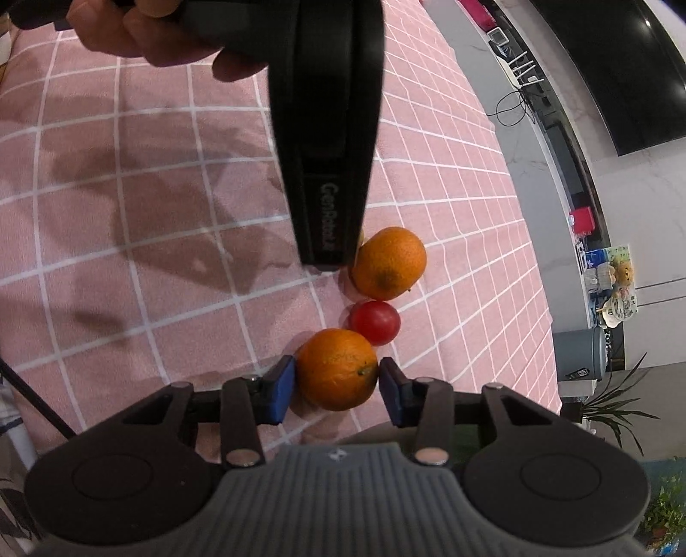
> Distance of the spot at (363, 152) from the lens? In centimeters, please.
6.2
> What's the depth of the spot at (302, 273) in this frame? In centimeters, please.
18.5
> I want to know how far the spot at (577, 217) is from the camera. In centimeters, please.
130.8
> Okay, how far behind the spot at (212, 190) does the spot at (511, 127) sit? In centimeters, please.
114.8
> Is the spot at (167, 221) in front of the spot at (90, 348), as seen from the camera? (yes/no)
no
